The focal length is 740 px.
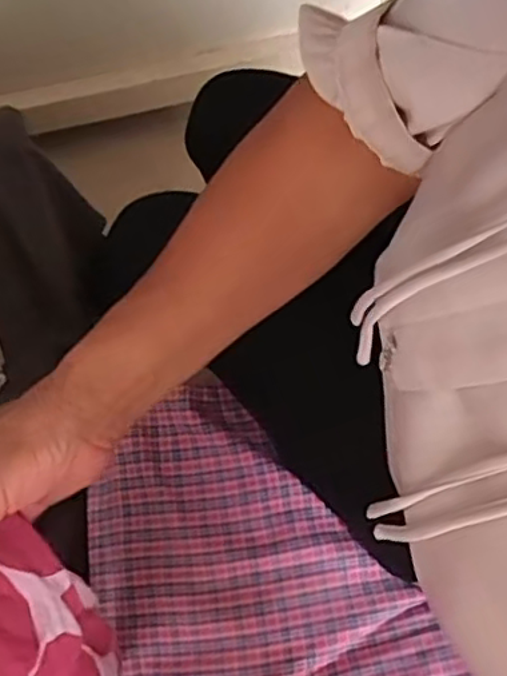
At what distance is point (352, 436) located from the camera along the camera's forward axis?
1.734ft

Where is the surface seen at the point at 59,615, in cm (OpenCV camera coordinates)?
(-10.4, 14.7, 41.6)

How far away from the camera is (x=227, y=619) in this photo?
498 millimetres

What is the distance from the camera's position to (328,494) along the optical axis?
529 millimetres

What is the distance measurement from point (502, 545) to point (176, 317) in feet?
0.635

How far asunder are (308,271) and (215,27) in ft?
1.992

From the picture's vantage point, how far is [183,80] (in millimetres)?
960

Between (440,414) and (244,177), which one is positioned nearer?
(440,414)

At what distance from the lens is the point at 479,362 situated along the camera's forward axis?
0.848 feet

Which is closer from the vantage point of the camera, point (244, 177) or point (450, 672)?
point (244, 177)

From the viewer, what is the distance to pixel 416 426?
297mm

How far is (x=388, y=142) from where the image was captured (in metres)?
0.334

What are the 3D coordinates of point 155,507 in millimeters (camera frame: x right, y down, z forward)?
(-67, 115, 528)

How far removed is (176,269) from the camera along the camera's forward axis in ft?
1.226

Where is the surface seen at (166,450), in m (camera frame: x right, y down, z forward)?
(-0.061, 0.078, 0.534)

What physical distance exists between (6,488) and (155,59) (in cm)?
68.8

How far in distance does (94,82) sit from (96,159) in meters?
0.109

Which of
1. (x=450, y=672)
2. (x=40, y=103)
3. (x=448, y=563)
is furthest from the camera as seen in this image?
(x=40, y=103)

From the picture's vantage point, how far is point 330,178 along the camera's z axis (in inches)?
14.05

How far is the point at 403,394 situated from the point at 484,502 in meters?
0.058

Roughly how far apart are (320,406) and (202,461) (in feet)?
0.299

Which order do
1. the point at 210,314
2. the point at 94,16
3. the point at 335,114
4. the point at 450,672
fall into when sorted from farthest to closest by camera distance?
1. the point at 94,16
2. the point at 450,672
3. the point at 210,314
4. the point at 335,114
